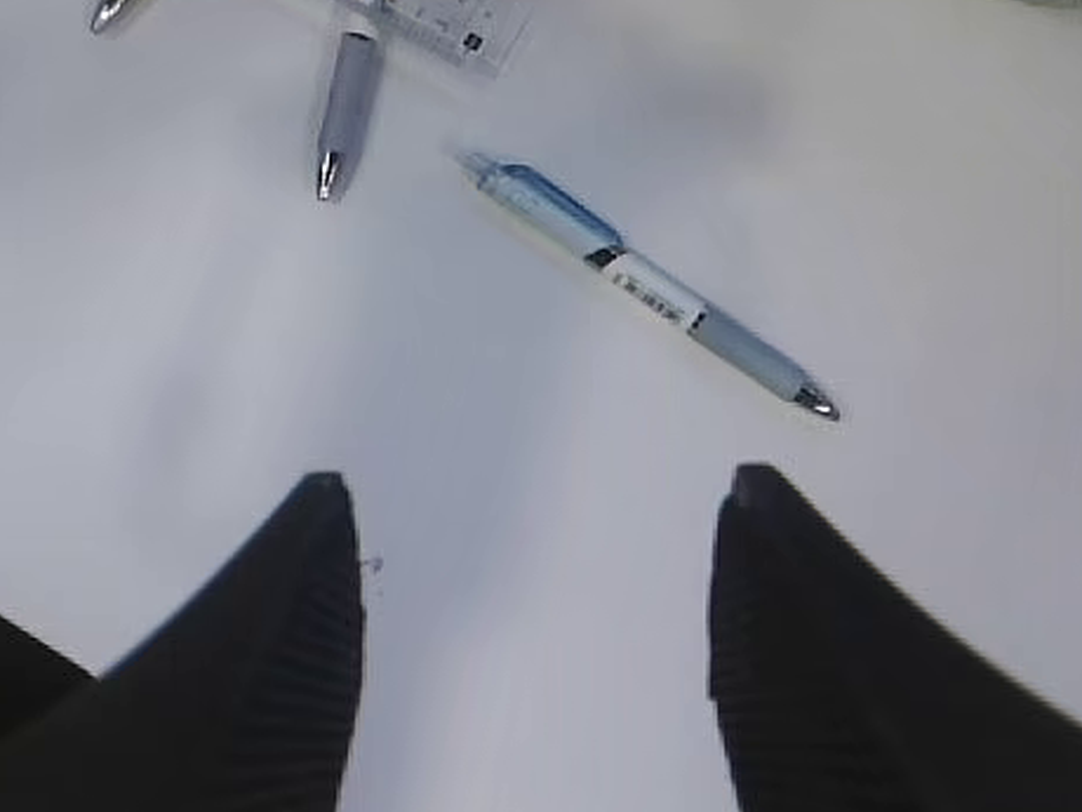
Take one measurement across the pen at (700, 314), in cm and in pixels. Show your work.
Actual size ≈ 14.7 cm
Endpoints: (467, 153), (838, 410)
Size in pixels = √((838 - 467)² + (410 - 153)²) = 451 px
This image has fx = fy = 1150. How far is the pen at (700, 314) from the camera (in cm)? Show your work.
Distance from the camera = focal length × actual size / size in pixels = 1150 × 14.7 / 451 = 37.5 cm
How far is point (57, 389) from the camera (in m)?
0.366
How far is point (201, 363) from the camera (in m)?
0.369
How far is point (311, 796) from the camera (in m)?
0.098
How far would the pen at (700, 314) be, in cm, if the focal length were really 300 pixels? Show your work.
Distance from the camera = focal length × actual size / size in pixels = 300 × 14.7 / 451 = 9.8 cm
